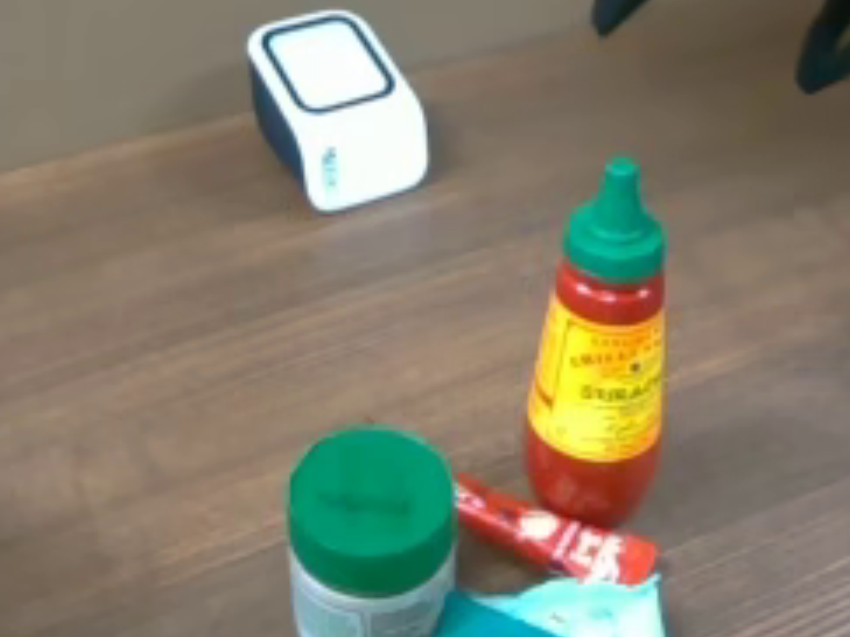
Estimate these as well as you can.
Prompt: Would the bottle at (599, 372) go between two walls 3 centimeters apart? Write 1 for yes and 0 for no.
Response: 0

